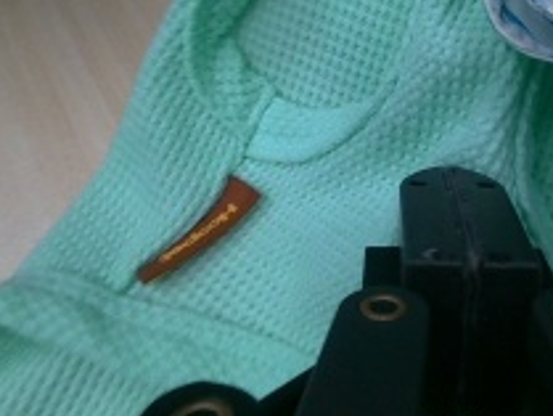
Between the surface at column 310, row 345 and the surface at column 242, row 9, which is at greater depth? The surface at column 242, row 9.
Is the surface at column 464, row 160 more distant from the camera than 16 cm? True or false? False.
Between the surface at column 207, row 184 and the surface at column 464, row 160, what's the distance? 5.3 cm.
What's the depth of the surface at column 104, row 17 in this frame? 18.8 cm.
